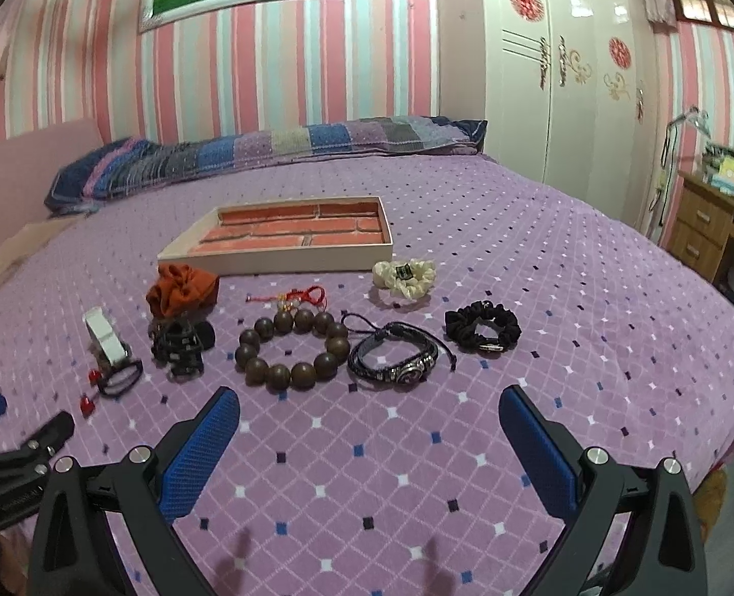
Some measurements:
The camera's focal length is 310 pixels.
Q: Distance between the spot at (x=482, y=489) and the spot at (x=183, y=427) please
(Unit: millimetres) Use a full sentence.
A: A straight line from the spot at (x=482, y=489) to the spot at (x=183, y=427) would be 176 millimetres long.
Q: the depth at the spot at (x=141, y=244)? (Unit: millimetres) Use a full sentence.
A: Measured from the camera, the spot at (x=141, y=244) is 532 millimetres away.
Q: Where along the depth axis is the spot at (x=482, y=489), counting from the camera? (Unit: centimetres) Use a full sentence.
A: Relative to the camera, the spot at (x=482, y=489) sits at a depth of 16.3 centimetres.
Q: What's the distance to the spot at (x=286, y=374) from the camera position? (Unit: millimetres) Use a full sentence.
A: From where the picture was taken, the spot at (x=286, y=374) is about 227 millimetres away.
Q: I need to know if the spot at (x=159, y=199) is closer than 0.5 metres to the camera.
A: No.
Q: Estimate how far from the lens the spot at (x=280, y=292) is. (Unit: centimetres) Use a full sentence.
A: The camera is separated from the spot at (x=280, y=292) by 34.8 centimetres.
